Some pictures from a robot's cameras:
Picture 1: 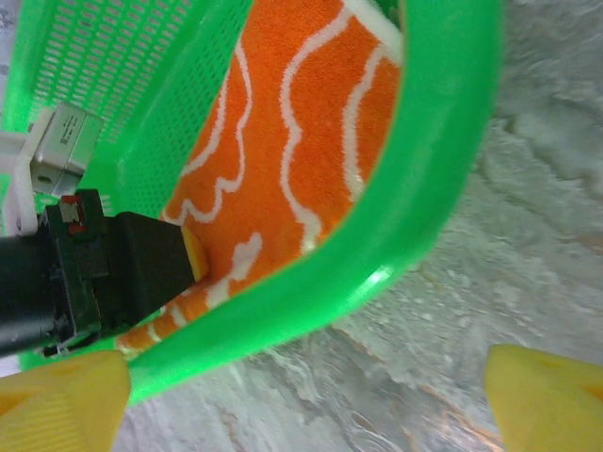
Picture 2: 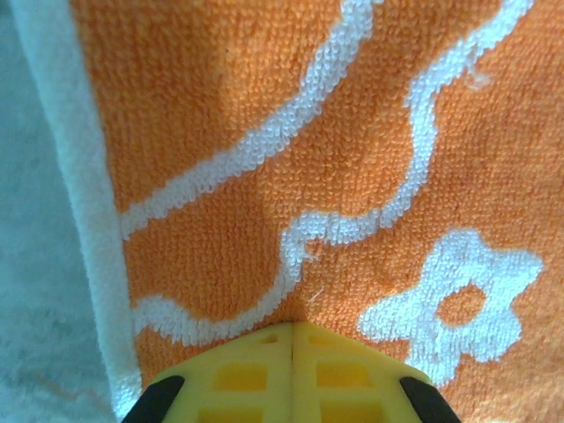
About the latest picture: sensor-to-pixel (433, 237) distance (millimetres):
85
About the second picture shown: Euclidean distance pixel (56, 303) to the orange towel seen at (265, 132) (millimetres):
62
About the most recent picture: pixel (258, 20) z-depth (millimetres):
64
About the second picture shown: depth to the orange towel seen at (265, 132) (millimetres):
71
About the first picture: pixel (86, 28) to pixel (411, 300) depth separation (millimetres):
108
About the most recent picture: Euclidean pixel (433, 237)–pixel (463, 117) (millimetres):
29
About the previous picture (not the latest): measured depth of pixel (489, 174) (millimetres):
143
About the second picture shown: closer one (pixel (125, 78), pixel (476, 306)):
pixel (125, 78)
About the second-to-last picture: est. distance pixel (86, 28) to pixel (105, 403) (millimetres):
294
